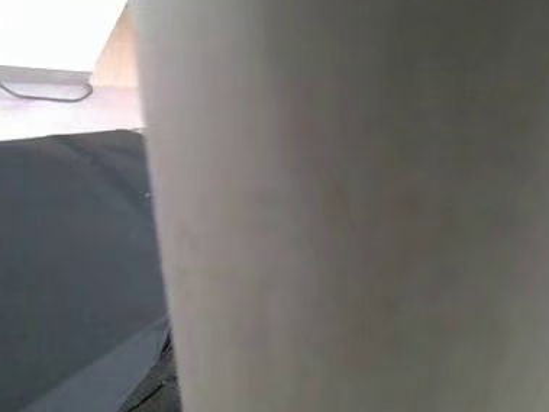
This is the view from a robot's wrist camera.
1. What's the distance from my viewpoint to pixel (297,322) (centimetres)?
That's 5.2 centimetres.
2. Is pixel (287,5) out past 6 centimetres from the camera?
no
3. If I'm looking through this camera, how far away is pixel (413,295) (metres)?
The camera is 0.049 metres from pixel (413,295).
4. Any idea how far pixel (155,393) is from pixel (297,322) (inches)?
Straight line: 1.3 inches.
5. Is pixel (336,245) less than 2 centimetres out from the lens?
no
